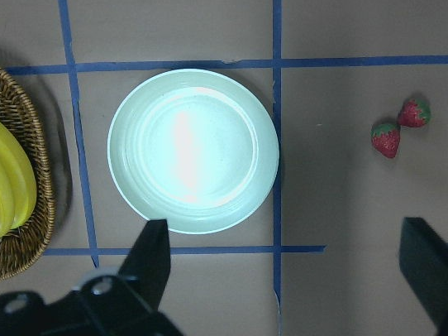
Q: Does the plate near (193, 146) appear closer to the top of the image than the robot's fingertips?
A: yes
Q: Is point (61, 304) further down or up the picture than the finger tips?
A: down
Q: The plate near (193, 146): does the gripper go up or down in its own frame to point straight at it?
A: down
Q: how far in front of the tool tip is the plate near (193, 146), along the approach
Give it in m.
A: roughly 0.30 metres
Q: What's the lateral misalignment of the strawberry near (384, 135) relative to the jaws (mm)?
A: 128 millimetres to the right
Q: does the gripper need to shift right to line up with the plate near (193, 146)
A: no
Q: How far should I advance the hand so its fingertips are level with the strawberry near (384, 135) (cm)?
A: roughly 28 centimetres
